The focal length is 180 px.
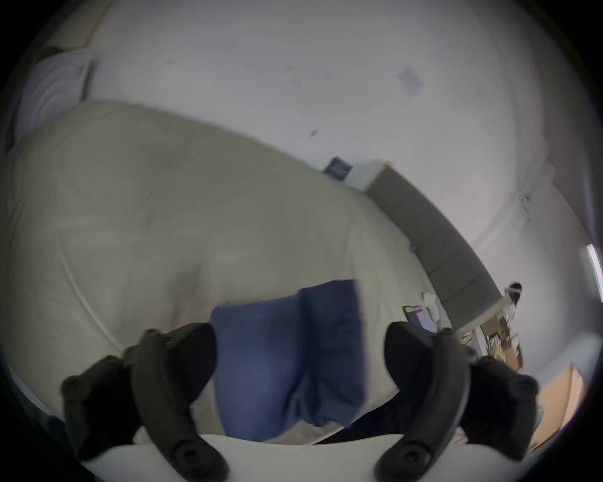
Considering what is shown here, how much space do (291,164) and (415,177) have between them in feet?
3.860

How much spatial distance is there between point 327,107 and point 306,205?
2.484ft

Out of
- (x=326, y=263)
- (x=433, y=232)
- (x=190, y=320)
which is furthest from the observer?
(x=433, y=232)

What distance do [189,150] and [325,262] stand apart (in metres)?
0.501

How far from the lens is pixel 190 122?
588mm

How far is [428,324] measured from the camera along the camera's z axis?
1.527 ft

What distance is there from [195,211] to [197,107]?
874 mm

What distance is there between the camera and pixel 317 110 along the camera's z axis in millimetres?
860

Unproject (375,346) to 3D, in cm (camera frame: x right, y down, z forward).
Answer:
(14.7, 21.0, 29.7)

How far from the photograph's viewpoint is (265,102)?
2.532ft

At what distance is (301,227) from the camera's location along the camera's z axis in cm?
44.3

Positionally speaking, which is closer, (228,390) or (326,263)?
(228,390)

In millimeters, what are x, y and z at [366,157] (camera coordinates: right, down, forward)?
(461, -599, 1134)

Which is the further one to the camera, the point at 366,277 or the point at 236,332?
the point at 366,277

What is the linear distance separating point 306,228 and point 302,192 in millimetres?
208

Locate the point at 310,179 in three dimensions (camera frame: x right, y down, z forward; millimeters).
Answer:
(36, -271, 754)

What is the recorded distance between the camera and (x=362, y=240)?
588 millimetres

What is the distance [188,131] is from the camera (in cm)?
50.7

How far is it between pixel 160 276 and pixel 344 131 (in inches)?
46.57

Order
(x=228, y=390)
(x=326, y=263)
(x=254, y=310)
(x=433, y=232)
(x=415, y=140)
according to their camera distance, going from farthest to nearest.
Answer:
(x=415, y=140) > (x=433, y=232) > (x=326, y=263) > (x=254, y=310) > (x=228, y=390)

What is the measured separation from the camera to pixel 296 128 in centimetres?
92.0

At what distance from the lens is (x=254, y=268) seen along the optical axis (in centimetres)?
28.1

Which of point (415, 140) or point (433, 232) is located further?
point (415, 140)
